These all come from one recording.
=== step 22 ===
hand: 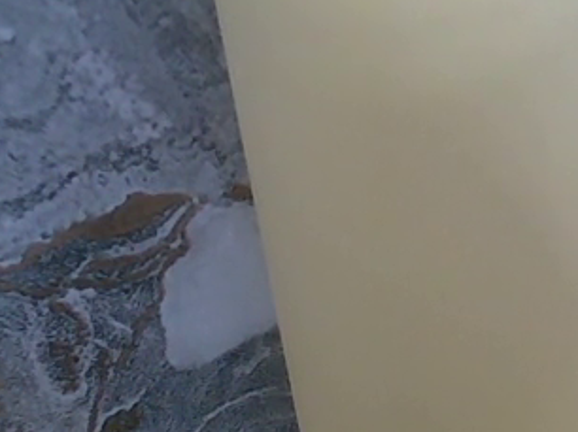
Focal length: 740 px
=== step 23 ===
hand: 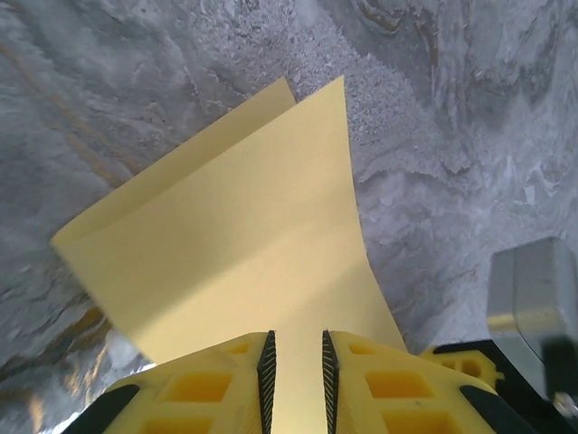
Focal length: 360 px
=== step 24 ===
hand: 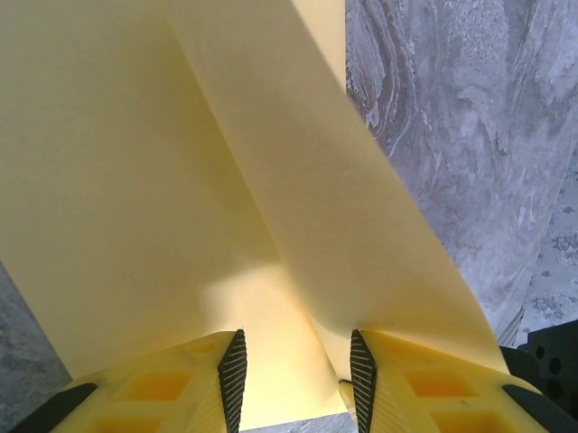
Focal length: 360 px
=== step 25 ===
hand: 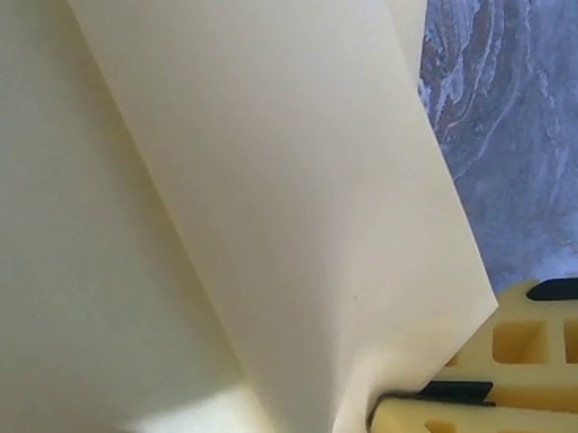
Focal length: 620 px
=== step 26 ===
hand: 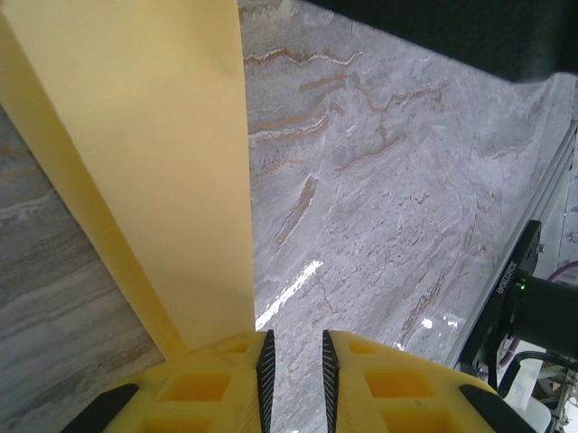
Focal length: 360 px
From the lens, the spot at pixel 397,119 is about 145 millimeters away.
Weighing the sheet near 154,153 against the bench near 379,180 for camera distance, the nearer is the sheet.
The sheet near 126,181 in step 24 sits 72 millimeters from the camera.
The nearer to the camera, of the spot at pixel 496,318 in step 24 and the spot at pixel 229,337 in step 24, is the spot at pixel 229,337 in step 24.
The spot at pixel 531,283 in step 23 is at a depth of 111 millimeters.
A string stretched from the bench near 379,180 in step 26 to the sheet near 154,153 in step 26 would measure 95 millimeters.
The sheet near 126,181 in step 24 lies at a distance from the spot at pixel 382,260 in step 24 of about 58 millimeters.
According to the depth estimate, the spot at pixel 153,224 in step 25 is 79 millimeters from the camera.
